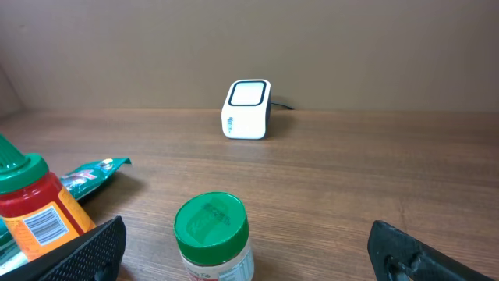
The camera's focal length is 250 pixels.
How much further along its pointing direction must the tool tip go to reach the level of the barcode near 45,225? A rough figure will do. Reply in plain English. 5 inches.
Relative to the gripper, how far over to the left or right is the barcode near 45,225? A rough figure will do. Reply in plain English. Looks like 8 inches to the left.
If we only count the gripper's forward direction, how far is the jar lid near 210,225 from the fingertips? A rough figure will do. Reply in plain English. Approx. 4 inches.
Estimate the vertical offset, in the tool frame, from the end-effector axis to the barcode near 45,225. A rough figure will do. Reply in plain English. Go 4 inches down.
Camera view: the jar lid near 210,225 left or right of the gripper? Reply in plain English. Hmm, left.
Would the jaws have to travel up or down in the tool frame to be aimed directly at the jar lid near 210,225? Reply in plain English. It's down in the gripper's frame.
